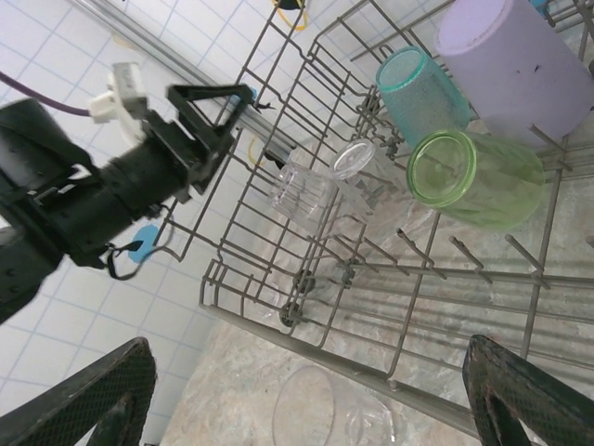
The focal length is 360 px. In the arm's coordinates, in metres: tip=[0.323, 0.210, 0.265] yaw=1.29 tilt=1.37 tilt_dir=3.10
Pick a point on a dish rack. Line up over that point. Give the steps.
Dish rack: at (384, 306)
Where the gripper would land: below the image
Gap right in the image ≈ -0.144 m
Gap up in the image ≈ 0.196 m
Image right, in the arm's axes = (cos(yaw), sin(yaw)) = (cos(1.29), sin(1.29)) = (0.277, 0.961)
Image up, in the arm's axes = (-sin(yaw), cos(yaw)) = (-0.961, 0.277)
Move = gap right × image right + gap up × image up = -0.144 × (0.277, 0.961) + 0.196 × (-0.961, 0.277) = (-0.228, -0.084) m
Goal = tip + move = (0.323, 0.210) + (-0.228, -0.084) = (0.095, 0.126) m
Distance to move = √((-0.228)² + (-0.084)²) = 0.243 m
Lined up before the move (within 0.02 m)? 0.243 ≥ 0.02, so no
